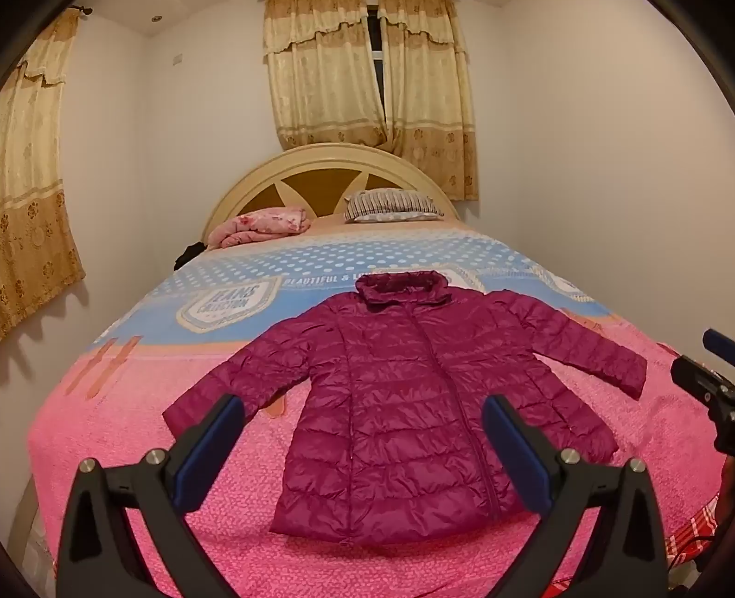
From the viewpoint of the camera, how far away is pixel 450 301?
0.638 meters

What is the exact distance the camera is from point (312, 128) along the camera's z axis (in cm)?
171.0

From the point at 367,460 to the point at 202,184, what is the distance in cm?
217.6

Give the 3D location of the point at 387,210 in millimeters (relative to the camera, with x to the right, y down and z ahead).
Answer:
(123, -544, 1678)

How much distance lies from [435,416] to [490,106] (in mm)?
2303

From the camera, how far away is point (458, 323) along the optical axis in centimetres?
54.9

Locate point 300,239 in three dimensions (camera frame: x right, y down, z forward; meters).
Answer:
(-0.338, -0.305, 1.396)

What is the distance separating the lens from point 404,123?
1727mm

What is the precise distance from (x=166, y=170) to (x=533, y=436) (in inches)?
97.75

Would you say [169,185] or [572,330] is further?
[169,185]

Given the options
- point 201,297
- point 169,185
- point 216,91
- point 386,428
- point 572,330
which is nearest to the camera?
point 386,428

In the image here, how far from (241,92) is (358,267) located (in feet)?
5.814

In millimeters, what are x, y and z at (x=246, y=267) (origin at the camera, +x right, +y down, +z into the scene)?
(-474, -127, 1044)

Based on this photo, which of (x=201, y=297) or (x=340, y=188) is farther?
(x=340, y=188)

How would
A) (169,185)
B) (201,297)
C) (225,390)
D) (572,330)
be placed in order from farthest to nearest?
(169,185) → (201,297) → (572,330) → (225,390)

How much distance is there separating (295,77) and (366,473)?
2.219m

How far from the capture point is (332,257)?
3.490 feet

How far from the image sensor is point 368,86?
5.136ft

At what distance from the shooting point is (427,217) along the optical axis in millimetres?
1658

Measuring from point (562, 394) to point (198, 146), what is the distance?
239.5 centimetres

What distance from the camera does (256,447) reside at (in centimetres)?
32.1

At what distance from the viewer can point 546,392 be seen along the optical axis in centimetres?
35.5

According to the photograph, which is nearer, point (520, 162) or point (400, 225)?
point (400, 225)
